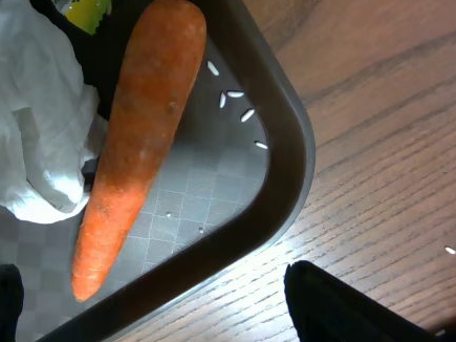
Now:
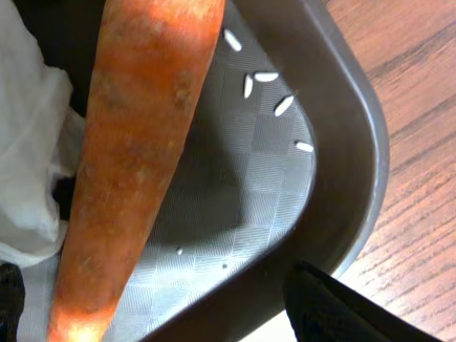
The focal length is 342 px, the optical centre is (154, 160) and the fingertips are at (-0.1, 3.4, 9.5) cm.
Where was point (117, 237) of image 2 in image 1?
[125, 194]
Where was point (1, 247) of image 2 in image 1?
[43, 203]
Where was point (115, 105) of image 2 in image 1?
[129, 109]
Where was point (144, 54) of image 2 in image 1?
[149, 78]
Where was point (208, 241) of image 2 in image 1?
[190, 209]
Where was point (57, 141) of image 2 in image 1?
[88, 134]
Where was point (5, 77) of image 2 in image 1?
[62, 90]
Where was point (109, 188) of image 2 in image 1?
[122, 161]
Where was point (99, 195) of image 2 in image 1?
[115, 166]
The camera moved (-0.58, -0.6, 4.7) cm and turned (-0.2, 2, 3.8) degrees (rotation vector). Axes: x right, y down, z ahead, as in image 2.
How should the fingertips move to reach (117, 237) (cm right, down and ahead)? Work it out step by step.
Match in image 1: (125, 194)
Lens distortion: small
Corrected for the turn = (125, 194) rotated by (0.2, -2, -3.8) degrees = (115, 195)
Shift in y = 195 - 237 = -42 px
Pixels from centre = 195 - 160 = 35 px
Depth = (focal length * move down - pixels from centre * move ahead) / shift = (342 * (-0.6) - 35 * 4.7) / (-42) = (-205.2 - 164.5) / (-42) = -369.7 / (-42) = 8.8 cm
Right of the camera = (x - centre x) * depth / focal length = (117 - 154) * 8.8 / 342 = -1.0 cm
Down from the camera = (y - centre y) * depth / focal length = (237 - 160) * 8.8 / 342 = 2.0 cm
Offset = (right, down, depth) - fingertips = (-1.0, 2.0, 8.8) - (-0.1, 3.4, 9.5) = (-0.9, -1.4, -0.7) cm
Would the fingertips close on that exact spot? maybe
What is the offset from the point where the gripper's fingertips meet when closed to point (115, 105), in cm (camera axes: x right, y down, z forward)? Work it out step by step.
Match in image 1: (129, 109)
Lens distortion: small
Corrected for the turn = (129, 109) rotated by (0.2, -2, -3.8) degrees = (114, 110)
Shift in y = 110 - 105 = 5 px, too small to triangulate
Estimated depth: about 7.9 cm
Right of the camera = (x - centre x) * depth / focal length = (115 - 154) * 7.9 / 342 = -0.9 cm
Down from the camera = (y - centre y) * depth / focal length = (105 - 160) * 7.9 / 342 = -1.3 cm
Offset = (right, down, depth) - fingertips = (-0.9, -1.3, 7.9) - (-0.1, 3.4, 9.5) = (-0.8, -4.7, -1.6) cm
Would the fingertips close on that exact spot? no
